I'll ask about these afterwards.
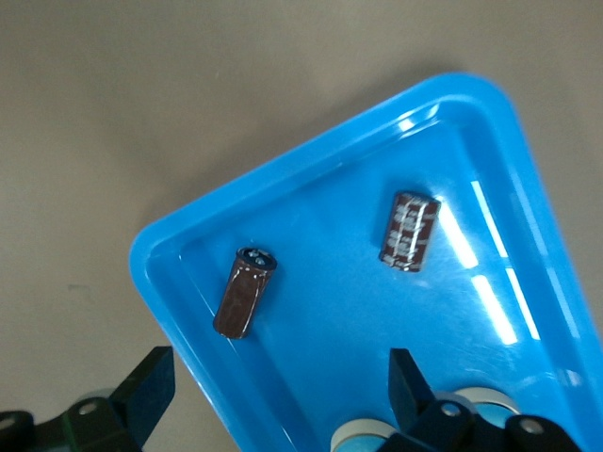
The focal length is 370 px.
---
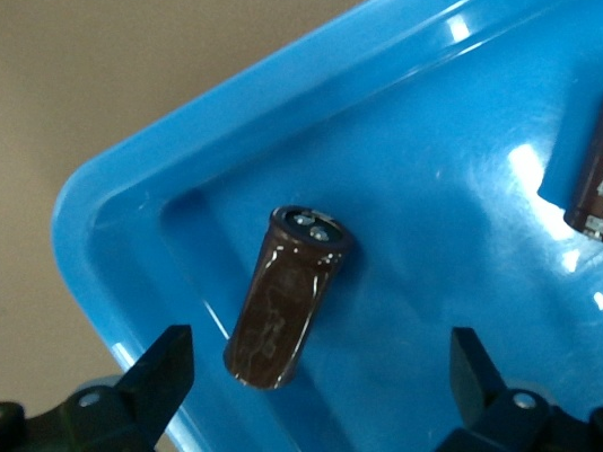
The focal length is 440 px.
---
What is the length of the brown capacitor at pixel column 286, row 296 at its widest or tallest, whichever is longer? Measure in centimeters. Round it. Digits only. 7
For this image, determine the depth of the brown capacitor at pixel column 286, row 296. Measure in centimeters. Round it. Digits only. 14
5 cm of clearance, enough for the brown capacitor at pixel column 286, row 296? Yes
